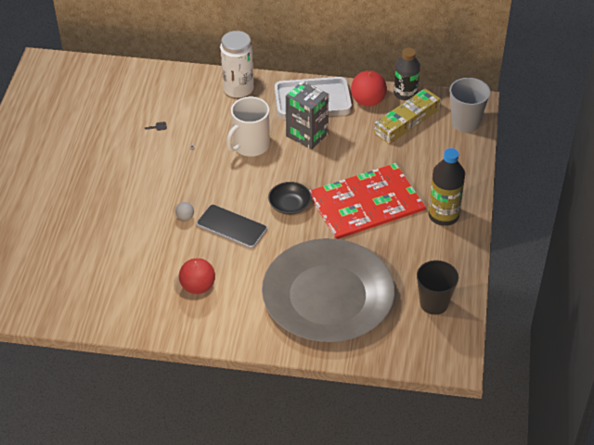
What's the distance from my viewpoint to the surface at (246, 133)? It's roughly 2.73 m from the lens.
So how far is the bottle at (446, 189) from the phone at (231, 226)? Somewhere around 0.46 m.
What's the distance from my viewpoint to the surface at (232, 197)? Maybe 2.69 m.
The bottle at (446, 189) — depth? 2.55 m from the camera.
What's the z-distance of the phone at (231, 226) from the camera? Close to 2.63 m.
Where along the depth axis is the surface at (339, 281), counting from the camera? The depth is 2.53 m.
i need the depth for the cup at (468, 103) The camera is 2.84 m from the cup at (468, 103).
